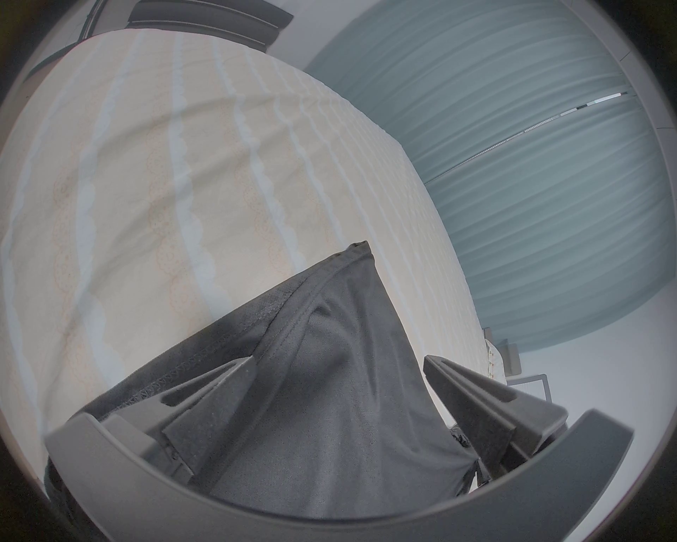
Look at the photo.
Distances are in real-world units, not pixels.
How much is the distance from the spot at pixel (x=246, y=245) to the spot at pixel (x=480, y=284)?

~162.0 centimeters

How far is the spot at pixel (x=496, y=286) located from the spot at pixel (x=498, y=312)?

~25.0 centimeters

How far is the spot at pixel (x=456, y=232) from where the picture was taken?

~118.8 centimeters

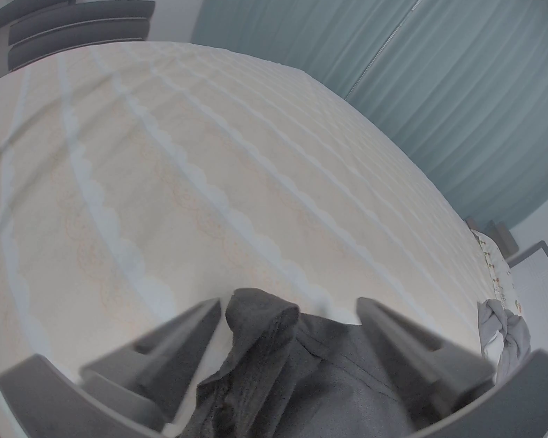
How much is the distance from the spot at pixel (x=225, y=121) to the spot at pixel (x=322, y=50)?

~129.0 centimeters

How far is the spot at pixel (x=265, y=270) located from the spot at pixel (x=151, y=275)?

~7.2 centimeters

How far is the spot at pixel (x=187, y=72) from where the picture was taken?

~25.1 centimeters

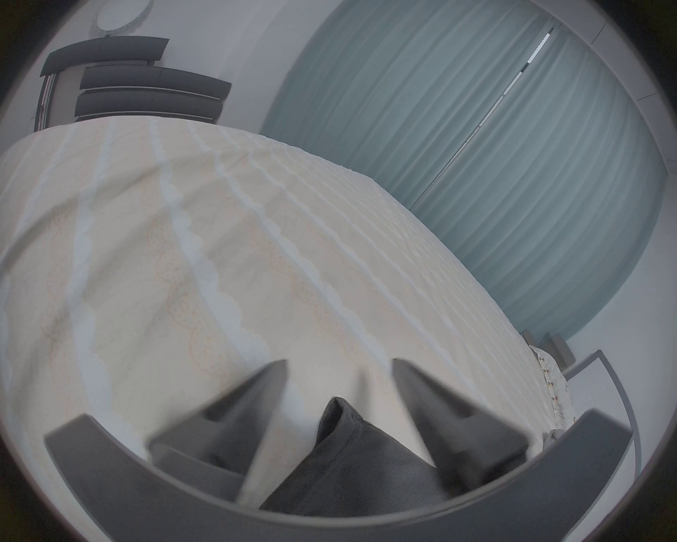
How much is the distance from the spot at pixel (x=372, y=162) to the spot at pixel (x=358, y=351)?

~137.6 centimeters

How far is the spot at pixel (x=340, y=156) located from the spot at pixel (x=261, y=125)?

~106.0 centimeters

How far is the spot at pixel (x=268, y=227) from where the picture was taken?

~16.5 centimeters

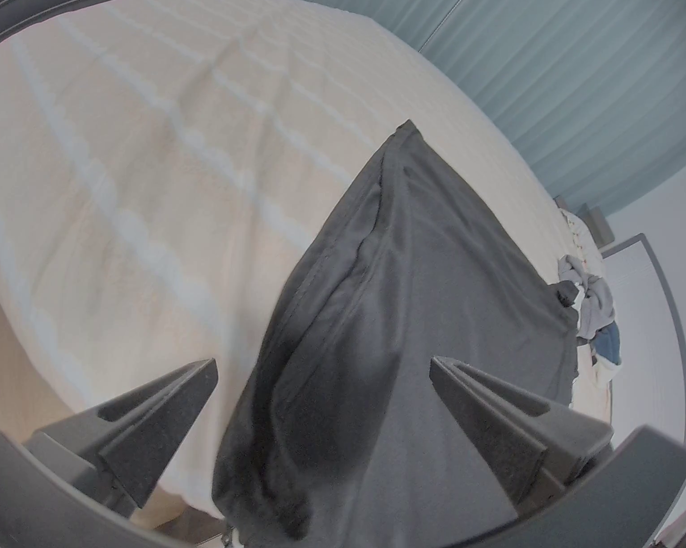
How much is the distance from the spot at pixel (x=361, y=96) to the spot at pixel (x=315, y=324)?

~30.9 centimeters

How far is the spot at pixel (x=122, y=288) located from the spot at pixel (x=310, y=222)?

~12.0 centimeters

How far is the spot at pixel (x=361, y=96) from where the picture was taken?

~26.8 centimeters

